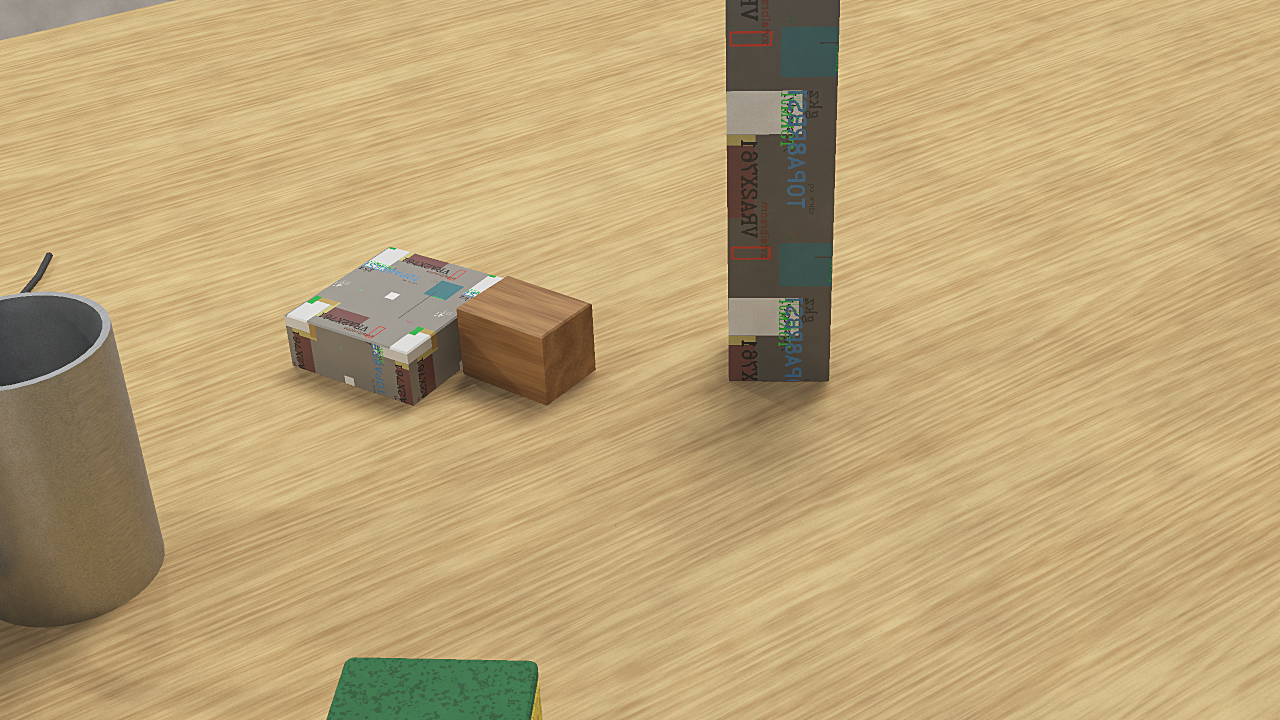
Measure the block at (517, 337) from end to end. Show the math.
True size ~ 6.8 cm
Edges: (457, 317), (594, 363)
Size in pixels = sqrt((594 - 457)**2 + (363 - 317)**2) = 145 px
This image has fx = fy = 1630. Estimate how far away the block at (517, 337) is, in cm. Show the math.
Distance from the camera = focal length * true size / size in pixels = 1630 * 6.8 / 145 = 76.4 cm
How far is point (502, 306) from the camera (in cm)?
76.4
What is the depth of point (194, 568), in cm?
66.6
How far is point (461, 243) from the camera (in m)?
0.90
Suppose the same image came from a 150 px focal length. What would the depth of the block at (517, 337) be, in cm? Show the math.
Distance from the camera = focal length * true size / size in pixels = 150 * 6.8 / 145 = 7.0 cm
